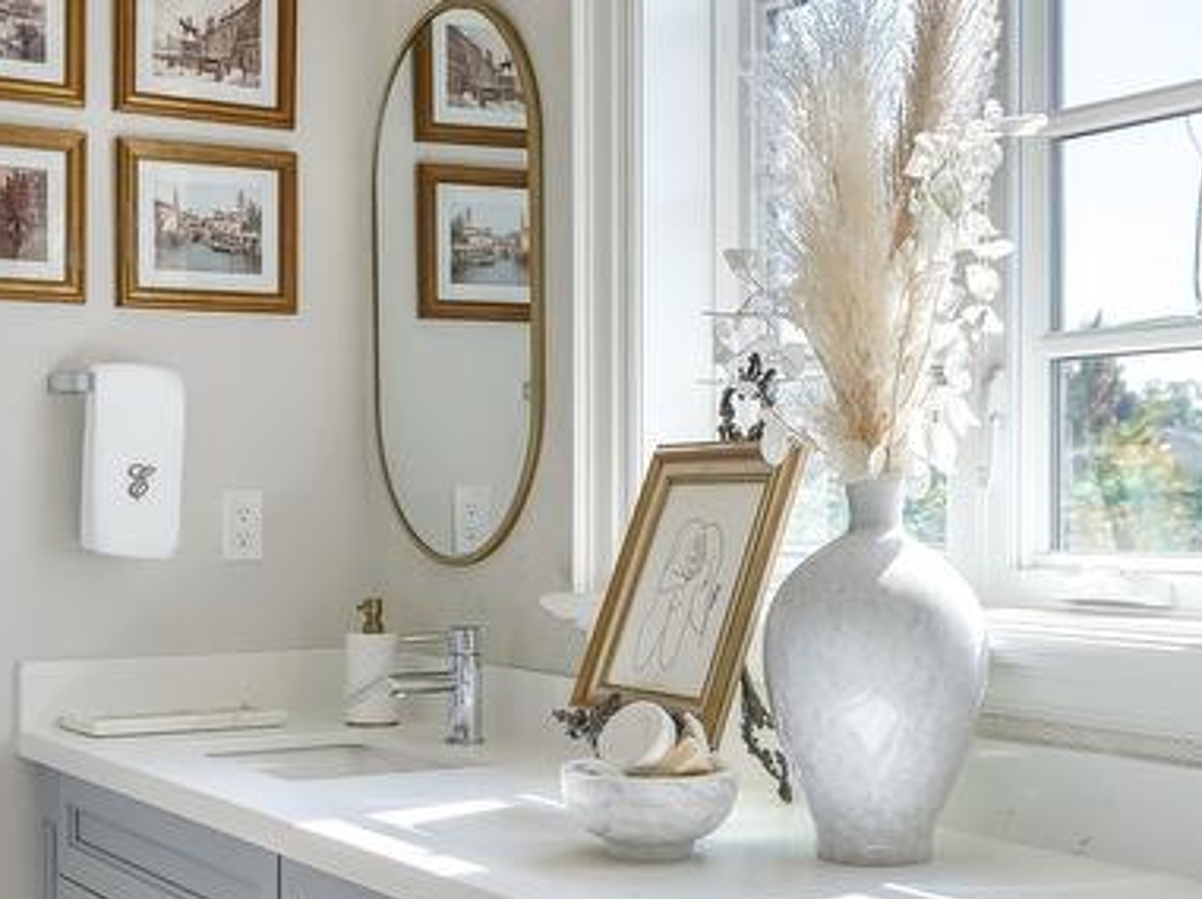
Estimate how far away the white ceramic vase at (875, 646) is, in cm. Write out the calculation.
Opposite edges: (860, 478), (892, 866)
Physical size ≈ 36.4 cm
Apparent size = √((892 - 860)² + (866 - 478)²) = 389 px
Focal length ≈ 1760 px
Distance = focal length × physical size / apparent size = 1760 × 36.4 / 389 = 164.7 cm
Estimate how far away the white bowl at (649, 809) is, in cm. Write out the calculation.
Opposite edges: (560, 789), (735, 803)
Physical size ≈ 16.3 cm
Apparent size = √((735 - 560)² + (803 - 789)²) = 176 px
Distance = focal length × physical size / apparent size = 1760 × 16.3 / 176 = 163.0 cm
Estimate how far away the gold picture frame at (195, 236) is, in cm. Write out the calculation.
Opposite edges: (115, 224), (299, 224)
Physical size ≈ 29.2 cm
Apparent size = 299 - 115 = 184 px
Distance = focal length × physical size / apparent size = 1760 × 29.2 / 184 = 279.3 cm
